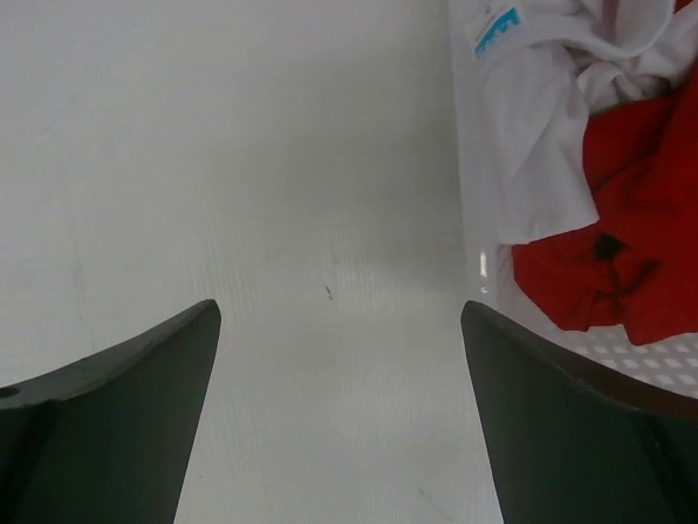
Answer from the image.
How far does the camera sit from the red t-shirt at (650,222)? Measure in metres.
0.209

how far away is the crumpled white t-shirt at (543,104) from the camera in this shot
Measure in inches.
8.1

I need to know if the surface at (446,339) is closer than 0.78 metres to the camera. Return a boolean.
true

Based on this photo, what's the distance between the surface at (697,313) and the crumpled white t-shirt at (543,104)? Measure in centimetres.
13.1

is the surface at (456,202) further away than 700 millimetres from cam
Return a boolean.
false

